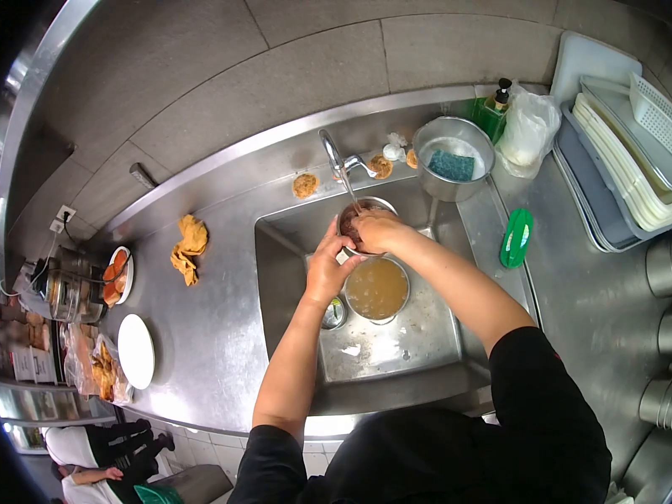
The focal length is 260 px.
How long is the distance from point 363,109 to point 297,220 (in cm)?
37.7

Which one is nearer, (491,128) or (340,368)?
(491,128)

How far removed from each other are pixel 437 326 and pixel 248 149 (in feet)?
2.590

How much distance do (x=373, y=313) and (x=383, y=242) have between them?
1.293 feet

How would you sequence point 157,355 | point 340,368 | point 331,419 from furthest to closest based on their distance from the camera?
point 331,419 → point 340,368 → point 157,355

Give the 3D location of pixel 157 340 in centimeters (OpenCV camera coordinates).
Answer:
(-60.0, 28.5, 66.5)

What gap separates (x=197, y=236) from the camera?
69.3 cm

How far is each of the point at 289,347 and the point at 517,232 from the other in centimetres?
48.7

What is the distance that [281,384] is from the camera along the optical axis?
353 millimetres

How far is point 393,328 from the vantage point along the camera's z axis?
85.4 centimetres

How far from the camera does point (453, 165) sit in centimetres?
50.6

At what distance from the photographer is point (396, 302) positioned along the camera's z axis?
774 millimetres

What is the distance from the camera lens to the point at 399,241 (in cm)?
41.3

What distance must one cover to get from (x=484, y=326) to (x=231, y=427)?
2.145ft

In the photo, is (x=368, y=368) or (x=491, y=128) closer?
(x=491, y=128)

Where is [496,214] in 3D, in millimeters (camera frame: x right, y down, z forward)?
(370, -88, 511)

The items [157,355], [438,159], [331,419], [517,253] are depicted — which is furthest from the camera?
[331,419]

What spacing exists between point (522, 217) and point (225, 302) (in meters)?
0.735

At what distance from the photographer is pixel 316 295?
17.55 inches

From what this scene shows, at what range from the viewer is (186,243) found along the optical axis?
675 millimetres

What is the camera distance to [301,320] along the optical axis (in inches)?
16.68

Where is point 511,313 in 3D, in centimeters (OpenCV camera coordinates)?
(24.1, 8.5, 28.9)

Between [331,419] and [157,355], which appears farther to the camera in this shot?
[331,419]
